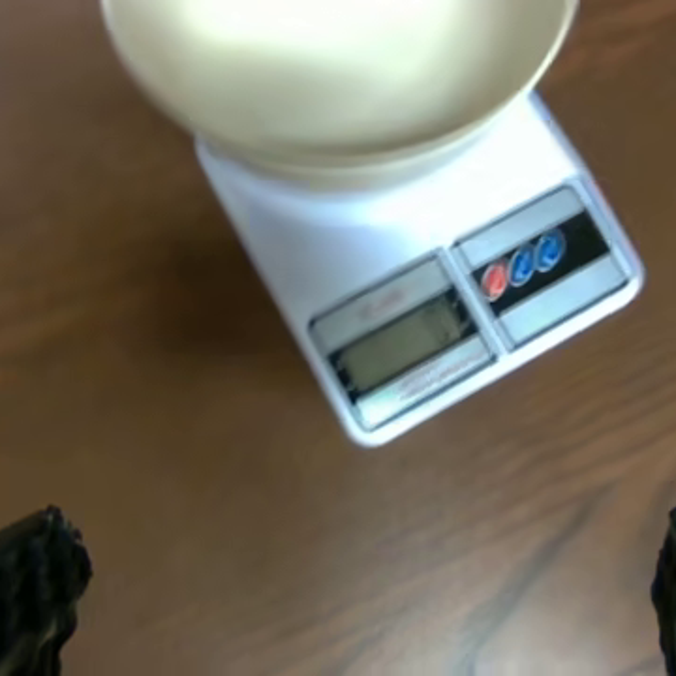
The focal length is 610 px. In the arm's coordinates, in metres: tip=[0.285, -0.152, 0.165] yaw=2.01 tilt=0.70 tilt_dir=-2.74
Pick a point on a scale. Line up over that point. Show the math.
Scale: at (438, 273)
Spot straight below the gripper: (361, 515)
Error right in the image ≈ 0.032 m
Error up in the image ≈ 0.104 m
Image right, in the arm's axes = (cos(yaw), sin(yaw)) = (cos(2.01), sin(2.01)) = (-0.425, 0.905)
Image up, in the arm's axes = (-sin(yaw), cos(yaw)) = (-0.905, -0.425)
Move = error right × image right + error up × image up = 0.032 × (-0.425, 0.905) + 0.104 × (-0.905, -0.425) = (-0.108, -0.015) m
New position = tip + move = (0.285, -0.152) + (-0.108, -0.015) = (0.177, -0.167) m
Length of the move = √((-0.108)² + (-0.015)²) = 0.109 m
Lined up before the move (within 0.02 m)? 0.109 ≥ 0.02, so no
